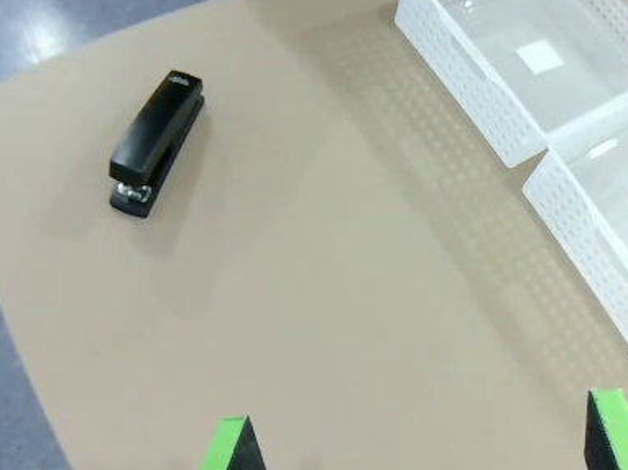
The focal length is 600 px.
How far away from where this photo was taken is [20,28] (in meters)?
1.61

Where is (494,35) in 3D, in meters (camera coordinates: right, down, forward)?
(0.190, -0.216, 0.594)

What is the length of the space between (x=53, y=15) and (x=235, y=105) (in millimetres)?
1471

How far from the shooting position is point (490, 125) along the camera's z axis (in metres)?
0.52

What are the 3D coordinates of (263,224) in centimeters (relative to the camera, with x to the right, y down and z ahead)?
(-3.9, -0.8, 46.6)

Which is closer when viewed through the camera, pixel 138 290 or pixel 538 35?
pixel 138 290

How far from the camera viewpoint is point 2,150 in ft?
1.49

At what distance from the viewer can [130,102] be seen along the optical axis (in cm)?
49.0

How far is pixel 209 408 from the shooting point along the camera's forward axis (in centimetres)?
40.3

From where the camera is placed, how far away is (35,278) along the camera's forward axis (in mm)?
418

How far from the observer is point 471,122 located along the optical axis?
0.54m

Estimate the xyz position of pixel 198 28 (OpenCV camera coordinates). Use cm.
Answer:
(-11.1, -19.4, 53.3)

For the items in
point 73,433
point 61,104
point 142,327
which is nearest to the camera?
point 73,433

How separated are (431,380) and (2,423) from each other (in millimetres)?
1136

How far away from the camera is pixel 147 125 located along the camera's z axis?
16.82 inches

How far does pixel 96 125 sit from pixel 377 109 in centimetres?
24.8

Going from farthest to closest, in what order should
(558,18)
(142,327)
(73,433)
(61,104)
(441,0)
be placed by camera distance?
(558,18)
(441,0)
(61,104)
(142,327)
(73,433)

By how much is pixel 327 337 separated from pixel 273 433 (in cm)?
8.2

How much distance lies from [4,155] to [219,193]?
18.9 centimetres

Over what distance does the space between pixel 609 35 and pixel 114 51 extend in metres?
0.56

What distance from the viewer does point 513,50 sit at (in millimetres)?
591

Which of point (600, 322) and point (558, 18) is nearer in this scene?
point (600, 322)

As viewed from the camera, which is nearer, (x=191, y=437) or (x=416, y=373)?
(x=191, y=437)
